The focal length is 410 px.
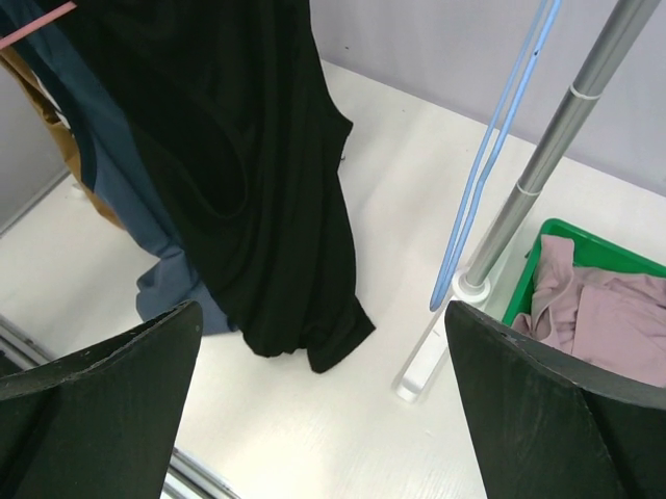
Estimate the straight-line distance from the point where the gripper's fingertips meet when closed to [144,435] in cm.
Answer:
6.9

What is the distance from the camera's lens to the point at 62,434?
71mm

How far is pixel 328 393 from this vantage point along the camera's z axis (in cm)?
53.8

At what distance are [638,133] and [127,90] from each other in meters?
0.71

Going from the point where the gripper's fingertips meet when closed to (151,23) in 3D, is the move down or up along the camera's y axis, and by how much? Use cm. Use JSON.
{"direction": "up", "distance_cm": 20.4}

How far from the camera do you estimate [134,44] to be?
0.32 meters

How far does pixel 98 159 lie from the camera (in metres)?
0.46

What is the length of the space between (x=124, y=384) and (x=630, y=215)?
78.1 centimetres

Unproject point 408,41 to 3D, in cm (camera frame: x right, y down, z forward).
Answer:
(13.3, -37.2, 71.1)

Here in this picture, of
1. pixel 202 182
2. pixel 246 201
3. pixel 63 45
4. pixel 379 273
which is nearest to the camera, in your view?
pixel 63 45

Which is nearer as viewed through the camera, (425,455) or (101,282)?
(425,455)

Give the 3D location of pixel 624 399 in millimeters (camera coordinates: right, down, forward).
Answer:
(48, 24, 66)

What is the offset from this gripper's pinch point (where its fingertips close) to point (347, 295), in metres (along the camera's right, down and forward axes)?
(0.023, 0.037, 0.399)

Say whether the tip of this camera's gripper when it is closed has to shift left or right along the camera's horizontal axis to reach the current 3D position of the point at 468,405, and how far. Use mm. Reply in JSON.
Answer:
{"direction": "right", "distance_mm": 46}

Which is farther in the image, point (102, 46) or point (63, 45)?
point (63, 45)

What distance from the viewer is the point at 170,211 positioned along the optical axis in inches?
18.91

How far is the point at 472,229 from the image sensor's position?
2.132ft

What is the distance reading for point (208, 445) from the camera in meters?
0.51

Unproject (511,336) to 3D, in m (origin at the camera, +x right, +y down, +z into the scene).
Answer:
(0.048, 0.022, 0.108)

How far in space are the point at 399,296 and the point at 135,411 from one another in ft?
1.71

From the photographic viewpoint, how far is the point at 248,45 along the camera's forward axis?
0.39m

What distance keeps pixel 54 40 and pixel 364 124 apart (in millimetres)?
498

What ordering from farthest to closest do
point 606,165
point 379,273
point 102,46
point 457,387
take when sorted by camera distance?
point 606,165 > point 379,273 > point 457,387 > point 102,46

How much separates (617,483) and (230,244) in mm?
501

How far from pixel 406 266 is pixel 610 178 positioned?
0.40m

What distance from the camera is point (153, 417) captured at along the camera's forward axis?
108 mm

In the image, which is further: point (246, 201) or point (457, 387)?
point (457, 387)
